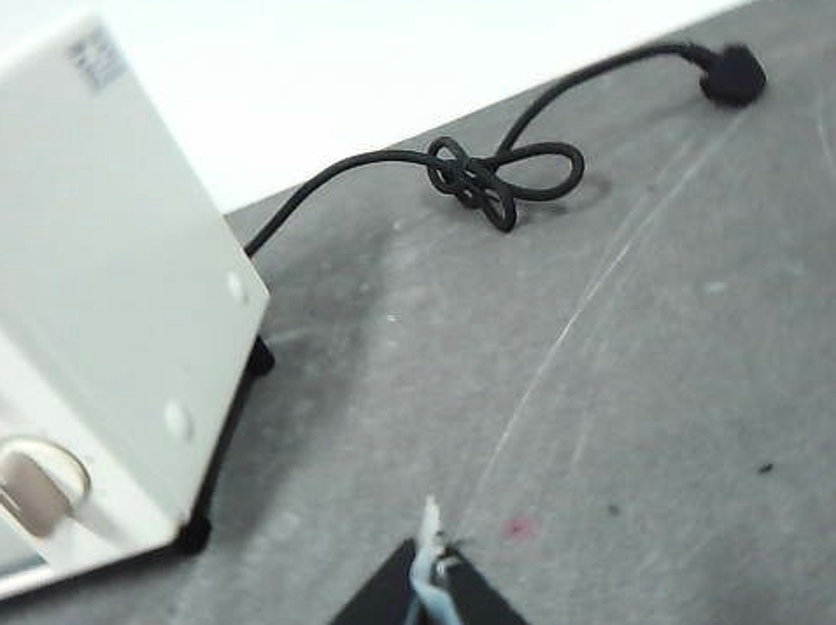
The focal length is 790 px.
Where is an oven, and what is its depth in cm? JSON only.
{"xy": [67, 251], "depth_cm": 30.6}
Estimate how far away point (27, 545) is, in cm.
33.0
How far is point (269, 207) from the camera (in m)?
0.72
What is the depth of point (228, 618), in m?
0.32
